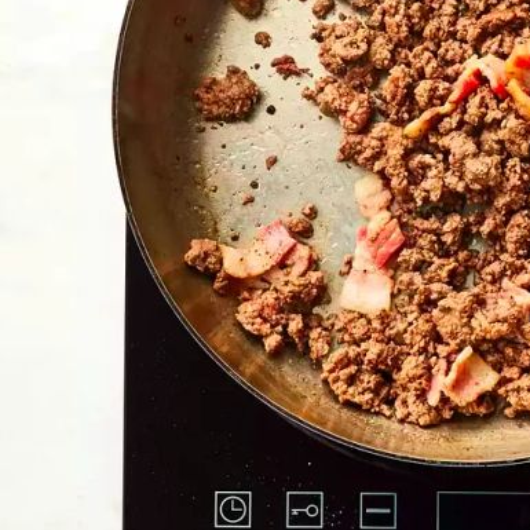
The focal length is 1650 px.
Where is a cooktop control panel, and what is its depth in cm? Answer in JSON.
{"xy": [479, 510], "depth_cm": 68.9}
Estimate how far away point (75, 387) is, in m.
0.73
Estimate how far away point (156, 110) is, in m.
0.70
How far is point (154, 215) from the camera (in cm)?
68.9
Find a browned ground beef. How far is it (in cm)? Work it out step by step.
Pixel: (226, 97)
Edge pixels: (196, 105), (256, 87)
Size in the image = √((256 - 196)² + (105 - 87)²) = 63 px
Actual size ≈ 2.7 cm
Distance from the camera = focal length · actual size / size in the image = 1650 · 2.7 / 63 = 70.7 cm
